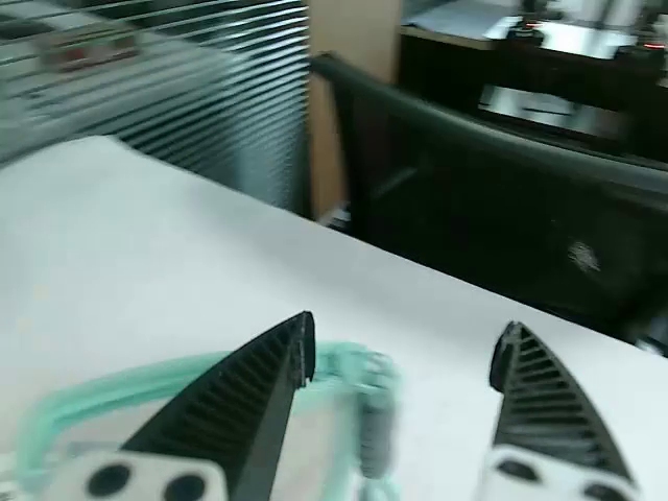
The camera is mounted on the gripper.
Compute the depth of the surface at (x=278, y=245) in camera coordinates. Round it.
about 21 in

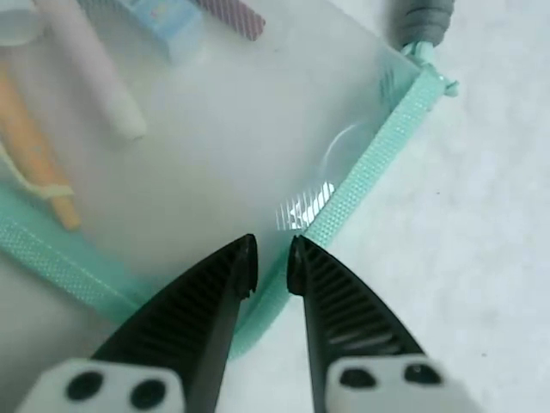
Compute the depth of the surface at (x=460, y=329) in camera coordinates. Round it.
about 6 in

